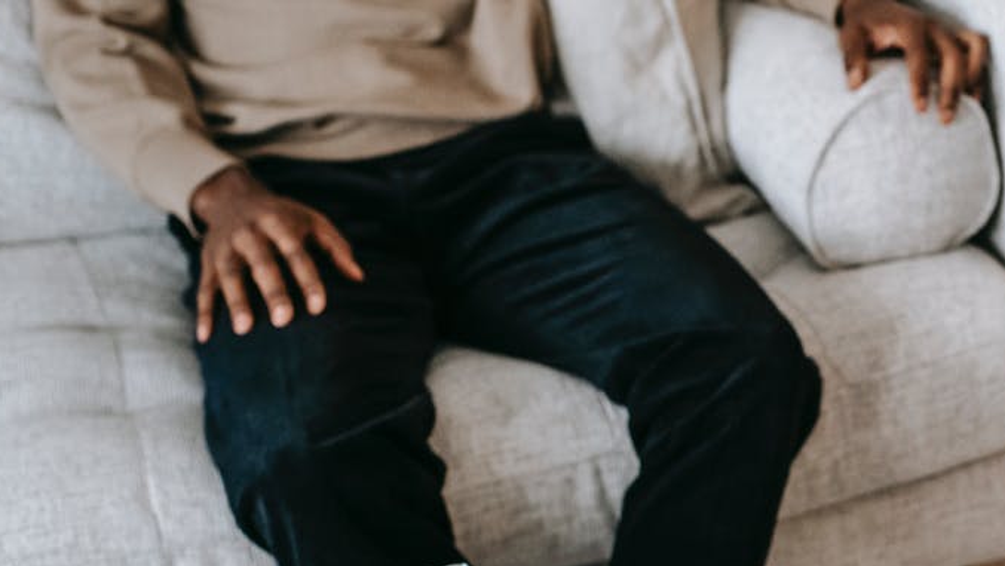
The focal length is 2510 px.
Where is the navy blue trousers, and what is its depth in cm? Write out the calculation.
Pixel: (545, 303)
Endpoints: (177, 229), (775, 513)
Span in pixels = √((775 − 177)² + (513 − 229)²) = 662 px
True span ≈ 46.5 cm
Depth = focal length × true span ÷ span in pixels = 2510 × 46.5 ÷ 662 = 176.3 cm
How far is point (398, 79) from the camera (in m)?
1.952
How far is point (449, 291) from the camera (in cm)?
192.8
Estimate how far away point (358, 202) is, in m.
1.927
